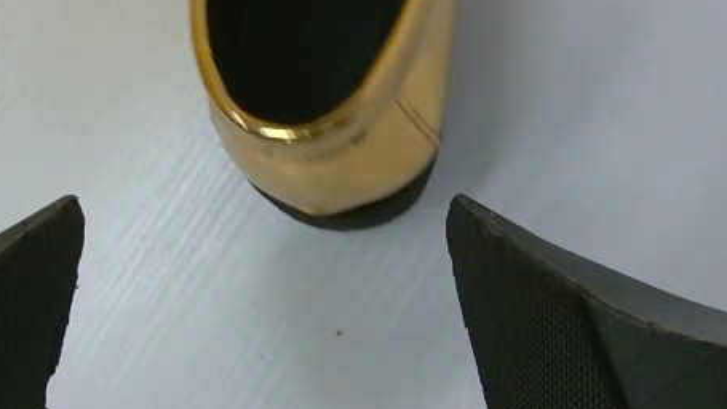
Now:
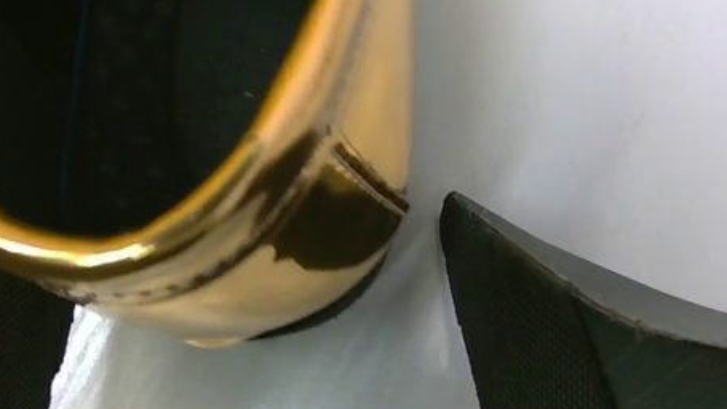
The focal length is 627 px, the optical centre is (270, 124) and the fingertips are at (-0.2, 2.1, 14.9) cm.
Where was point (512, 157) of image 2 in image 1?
[511, 143]
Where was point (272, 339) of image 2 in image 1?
[347, 234]
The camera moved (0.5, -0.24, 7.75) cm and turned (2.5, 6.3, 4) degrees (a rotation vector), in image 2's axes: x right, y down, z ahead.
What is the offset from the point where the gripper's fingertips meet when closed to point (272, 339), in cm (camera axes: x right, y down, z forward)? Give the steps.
Same point in image 1: (347, 234)
Lens distortion: small
Without the rotation = (347, 234) rotated by (-2.5, -6.3, -4) degrees = (286, 258)
Shift in y = 258 − 339 = -81 px
Pixels from centre = 258 − 124 = 134 px
Depth = (focal length × move down − pixels from centre × move ahead) ÷ shift = (627 × (-0.24) − 134 × 7.75) ÷ (-81) = (-150.48 − 1038.5) ÷ (-81) = -1188.98 ÷ (-81) = 14.7 cm
Right of the camera = (x − centre x) × depth ÷ focal length = (272 − 270) × 14.7 ÷ 627 = 0.0 cm
Down from the camera = (y − centre y) × depth ÷ focal length = (339 − 124) × 14.7 ÷ 627 = 5.0 cm
Offset = (right, down, depth) − fingertips = (0.0, 5.0, 14.7) − (-0.2, 2.1, 14.9) = (0.2, 2.9, -0.2) cm
Between the fingers? maybe
